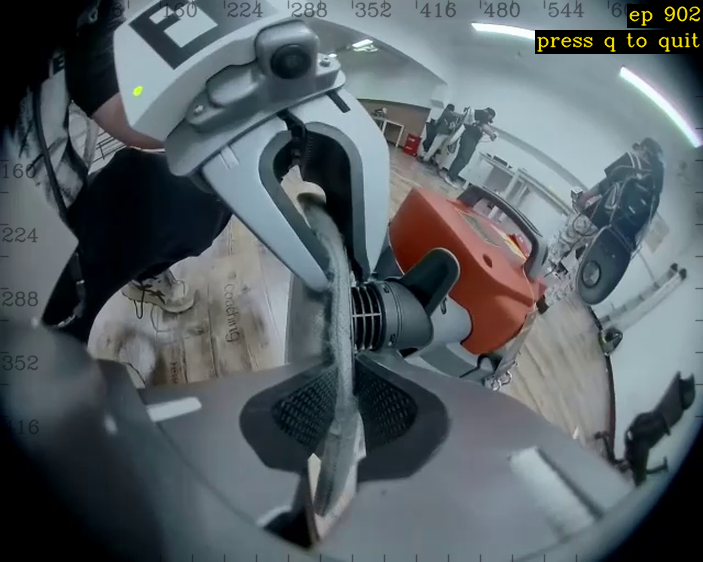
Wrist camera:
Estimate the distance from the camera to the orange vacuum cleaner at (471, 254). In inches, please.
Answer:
4.9 inches
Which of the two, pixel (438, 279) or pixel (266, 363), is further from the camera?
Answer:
Pixel (266, 363)
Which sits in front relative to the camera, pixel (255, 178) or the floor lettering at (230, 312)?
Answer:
Pixel (255, 178)
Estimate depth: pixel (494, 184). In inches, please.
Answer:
105.5 inches
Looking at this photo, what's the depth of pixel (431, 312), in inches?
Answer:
5.2 inches
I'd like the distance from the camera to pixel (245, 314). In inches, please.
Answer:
17.8 inches
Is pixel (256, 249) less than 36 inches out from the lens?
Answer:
Yes
